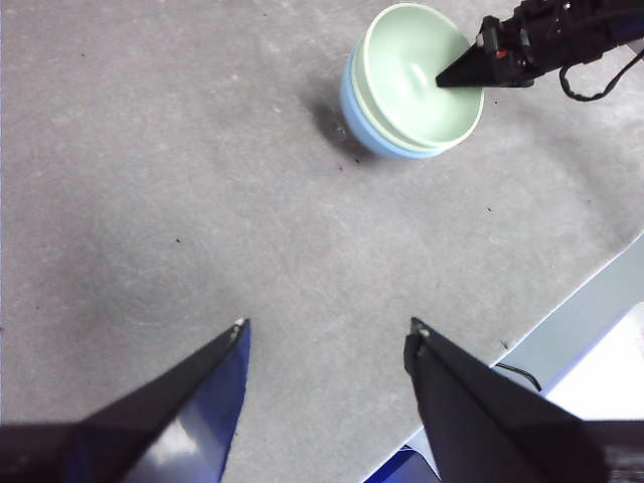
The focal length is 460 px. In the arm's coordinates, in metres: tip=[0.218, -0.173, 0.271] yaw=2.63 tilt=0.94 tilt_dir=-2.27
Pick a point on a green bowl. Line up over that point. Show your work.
Green bowl: at (410, 44)
Spot straight below the gripper: (246, 454)
Offset right in the picture ≈ 0.122 m
Offset up in the picture ≈ 0.373 m
Picture right, in the arm's axes = (cos(yaw), sin(yaw)) = (cos(2.63), sin(2.63)) = (-0.872, 0.490)
Picture up, in the arm's axes = (-sin(yaw), cos(yaw)) = (-0.490, -0.872)
Move = offset right × picture right + offset up × picture up = 0.122 × (-0.872, 0.490) + 0.373 × (-0.490, -0.872) = (-0.289, -0.265) m
New position = tip + move = (0.218, -0.173) + (-0.289, -0.265) = (-0.071, -0.438) m
Length of the move = √((-0.289)² + (-0.265)²) = 0.392 m
Already lined up (within 0.02 m)? 0.392 ≥ 0.02, so no
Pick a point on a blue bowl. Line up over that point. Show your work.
Blue bowl: at (380, 146)
Spot straight below the gripper: (246, 454)
Offset right in the picture ≈ 0.099 m
Offset up in the picture ≈ 0.268 m
Picture right, in the arm's axes = (cos(yaw), sin(yaw)) = (cos(2.63), sin(2.63)) = (-0.872, 0.490)
Picture up, in the arm's axes = (-sin(yaw), cos(yaw)) = (-0.490, -0.872)
Move = offset right × picture right + offset up × picture up = 0.099 × (-0.872, 0.490) + 0.268 × (-0.490, -0.872) = (-0.218, -0.185) m
New position = tip + move = (0.218, -0.173) + (-0.218, -0.185) = (0.000, -0.358) m
Length of the move = √((-0.218)² + (-0.185)²) = 0.286 m
Already lined up (within 0.02 m)? 0.286 ≥ 0.02, so no
